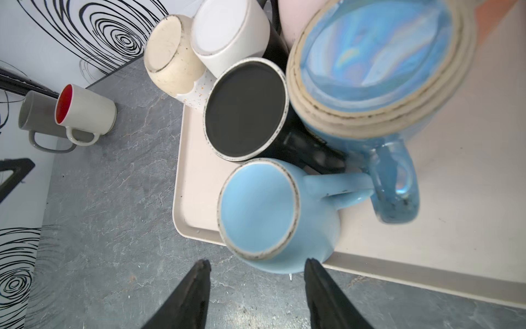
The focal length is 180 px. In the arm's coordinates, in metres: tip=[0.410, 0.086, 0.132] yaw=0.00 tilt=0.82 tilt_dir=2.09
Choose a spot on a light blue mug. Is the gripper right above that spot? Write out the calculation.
Light blue mug: at (256, 208)
Where the gripper would land: (260, 264)
Gap right in the image ≈ -0.003 m
Gap up in the image ≈ 0.028 m
Image right, in the arm's axes = (cos(yaw), sin(yaw)) = (cos(0.00), sin(0.00)) = (1.000, 0.000)
Image up, in the arm's axes = (-sin(yaw), cos(yaw)) = (0.000, 1.000)
Move = gap right · image right + gap up · image up = -0.003 · (1.000, 0.000) + 0.028 · (0.000, 1.000) = (-0.003, 0.028) m
Target = tip + move = (0.410, 0.086) + (-0.003, 0.028) = (0.407, 0.114) m
Length of the move = √((-0.003)² + 0.028²) = 0.028 m
Lined up (within 0.02 m)? 0.028 ≥ 0.02, so no
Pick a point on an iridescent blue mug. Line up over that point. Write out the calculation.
Iridescent blue mug: at (376, 57)
Where the gripper would land: (260, 264)
Gap right in the image ≈ 0.065 m
Gap up in the image ≈ 0.092 m
Image right, in the arm's axes = (cos(yaw), sin(yaw)) = (cos(0.00), sin(0.00)) = (1.000, 0.000)
Image up, in the arm's axes = (-sin(yaw), cos(yaw)) = (0.000, 1.000)
Move = gap right · image right + gap up · image up = 0.065 · (1.000, 0.000) + 0.092 · (0.000, 1.000) = (0.065, 0.092) m
Target = tip + move = (0.410, 0.086) + (0.065, 0.092) = (0.475, 0.178) m
Length of the move = √(0.065² + 0.092²) = 0.113 m
Lined up before the move (within 0.02 m)? 0.113 ≥ 0.02, so no
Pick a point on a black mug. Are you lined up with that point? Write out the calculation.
Black mug: at (245, 108)
Where the gripper would land: (260, 264)
Gap right in the image ≈ -0.019 m
Gap up in the image ≈ 0.098 m
Image right, in the arm's axes = (cos(yaw), sin(yaw)) = (cos(0.00), sin(0.00)) = (1.000, 0.000)
Image up, in the arm's axes = (-sin(yaw), cos(yaw)) = (0.000, 1.000)
Move = gap right · image right + gap up · image up = -0.019 · (1.000, 0.000) + 0.098 · (0.000, 1.000) = (-0.019, 0.098) m
Target = tip + move = (0.410, 0.086) + (-0.019, 0.098) = (0.391, 0.184) m
Length of the move = √((-0.019)² + 0.098²) = 0.100 m
Lined up (within 0.02 m)? 0.100 ≥ 0.02, so no
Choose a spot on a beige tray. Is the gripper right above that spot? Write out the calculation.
Beige tray: at (196, 199)
Where the gripper would land: (260, 264)
Gap right in the image ≈ -0.163 m
Gap up in the image ≈ 0.040 m
Image right, in the arm's axes = (cos(yaw), sin(yaw)) = (cos(0.00), sin(0.00)) = (1.000, 0.000)
Image up, in the arm's axes = (-sin(yaw), cos(yaw)) = (0.000, 1.000)
Move = gap right · image right + gap up · image up = -0.163 · (1.000, 0.000) + 0.040 · (0.000, 1.000) = (-0.163, 0.040) m
Target = tip + move = (0.410, 0.086) + (-0.163, 0.040) = (0.247, 0.126) m
Length of the move = √((-0.163)² + 0.040²) = 0.168 m
Lined up (within 0.02 m)? 0.168 ≥ 0.02, so no
